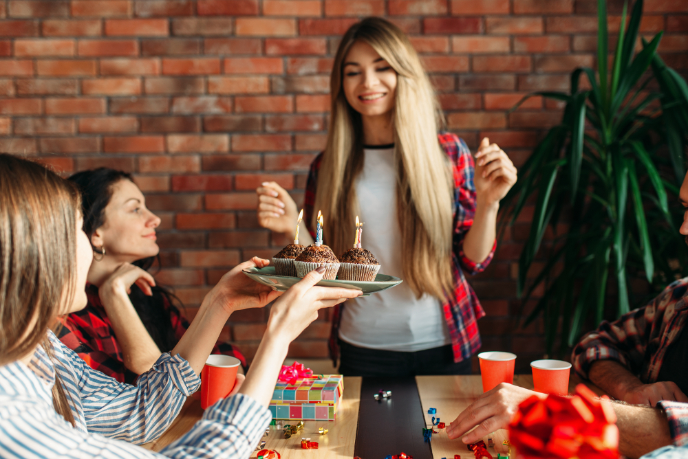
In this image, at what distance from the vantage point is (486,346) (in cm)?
245

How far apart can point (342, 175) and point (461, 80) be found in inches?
36.8

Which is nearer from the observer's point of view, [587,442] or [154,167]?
[587,442]

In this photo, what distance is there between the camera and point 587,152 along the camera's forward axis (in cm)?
215

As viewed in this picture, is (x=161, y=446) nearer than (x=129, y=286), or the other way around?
(x=161, y=446)

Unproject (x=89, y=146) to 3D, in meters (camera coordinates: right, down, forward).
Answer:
(-1.22, -0.40, 2.46)

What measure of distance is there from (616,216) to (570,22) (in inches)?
38.1

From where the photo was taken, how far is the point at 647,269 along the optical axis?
71.2 inches

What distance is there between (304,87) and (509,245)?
1215 millimetres

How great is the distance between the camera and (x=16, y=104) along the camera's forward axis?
2.45 meters

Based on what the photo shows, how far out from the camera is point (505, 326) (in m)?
2.44

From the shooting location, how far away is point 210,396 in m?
1.17

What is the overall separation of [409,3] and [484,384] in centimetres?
181

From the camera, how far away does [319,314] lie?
8.02 ft

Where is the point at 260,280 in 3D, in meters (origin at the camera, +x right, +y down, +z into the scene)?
(-0.18, 0.11, 1.09)

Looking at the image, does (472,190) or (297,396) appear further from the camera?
(472,190)

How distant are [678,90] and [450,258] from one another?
42.5 inches

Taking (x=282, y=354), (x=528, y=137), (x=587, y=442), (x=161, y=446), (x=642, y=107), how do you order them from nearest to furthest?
(x=587, y=442)
(x=282, y=354)
(x=161, y=446)
(x=642, y=107)
(x=528, y=137)

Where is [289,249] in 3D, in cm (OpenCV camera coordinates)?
(-15, 5, 136)

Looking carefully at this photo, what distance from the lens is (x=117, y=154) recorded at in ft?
8.09

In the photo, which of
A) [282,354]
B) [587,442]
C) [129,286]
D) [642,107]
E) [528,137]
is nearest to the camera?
[587,442]

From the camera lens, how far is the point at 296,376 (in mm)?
1251

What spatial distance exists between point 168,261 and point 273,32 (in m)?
1.19
